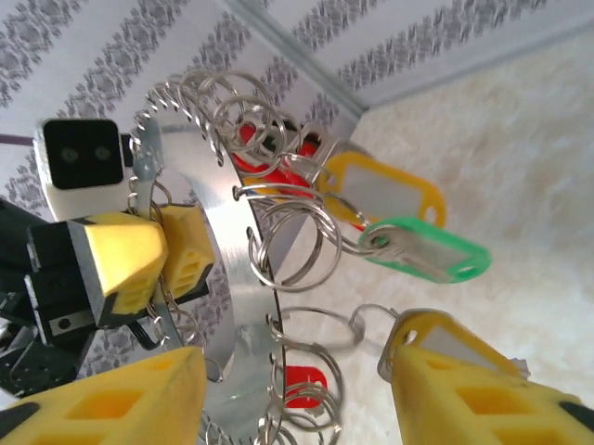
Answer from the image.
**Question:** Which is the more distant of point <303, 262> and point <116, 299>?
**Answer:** point <303, 262>

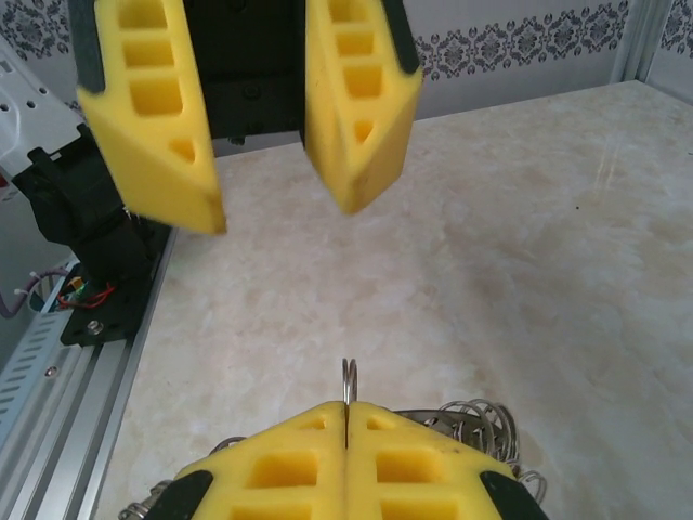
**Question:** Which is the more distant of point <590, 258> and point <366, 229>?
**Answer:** point <366, 229>

